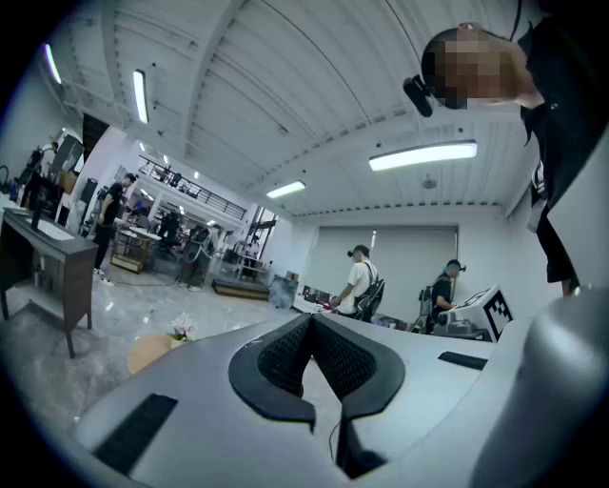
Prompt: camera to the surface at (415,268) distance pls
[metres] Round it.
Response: Close to 2.4 m.

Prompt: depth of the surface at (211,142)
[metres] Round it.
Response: That's 2.1 m.

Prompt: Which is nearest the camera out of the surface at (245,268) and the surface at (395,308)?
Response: The surface at (395,308) is nearer the lens.

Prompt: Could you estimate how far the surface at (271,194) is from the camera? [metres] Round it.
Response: 3.1 m or so.

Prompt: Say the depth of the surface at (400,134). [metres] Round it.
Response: Approximately 1.3 m.

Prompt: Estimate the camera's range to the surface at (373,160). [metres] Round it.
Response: The depth is 1.4 m.

